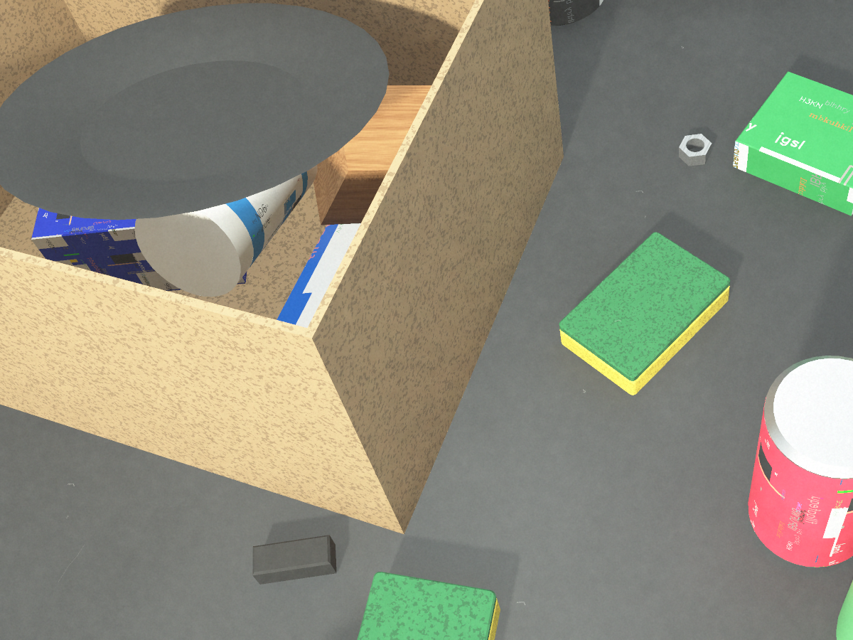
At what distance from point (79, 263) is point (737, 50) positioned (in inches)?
19.49

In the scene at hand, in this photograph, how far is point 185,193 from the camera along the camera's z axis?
0.586 m

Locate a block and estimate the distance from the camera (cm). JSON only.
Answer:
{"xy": [293, 560], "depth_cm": 65.9}

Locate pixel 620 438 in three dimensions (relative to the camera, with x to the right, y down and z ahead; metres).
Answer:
(0.117, 0.071, 0.685)

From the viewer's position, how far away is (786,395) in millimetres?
549

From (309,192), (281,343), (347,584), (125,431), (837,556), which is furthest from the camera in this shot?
(309,192)

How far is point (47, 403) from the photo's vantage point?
73.1 cm

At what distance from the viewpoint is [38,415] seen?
2.505ft

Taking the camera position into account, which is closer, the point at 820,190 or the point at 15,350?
the point at 15,350

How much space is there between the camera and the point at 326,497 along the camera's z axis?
672 millimetres

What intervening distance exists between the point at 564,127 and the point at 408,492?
0.310m

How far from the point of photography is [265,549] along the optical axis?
665 millimetres

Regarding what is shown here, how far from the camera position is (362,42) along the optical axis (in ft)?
2.216

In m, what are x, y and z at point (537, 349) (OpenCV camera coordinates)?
(0.071, 0.019, 0.729)

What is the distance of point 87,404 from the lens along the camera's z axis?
27.52 inches

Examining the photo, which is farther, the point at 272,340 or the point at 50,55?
the point at 50,55

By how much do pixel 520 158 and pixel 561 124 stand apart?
4.95 inches

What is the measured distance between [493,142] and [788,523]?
265 mm

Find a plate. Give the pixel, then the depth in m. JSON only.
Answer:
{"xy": [189, 111], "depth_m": 0.664}
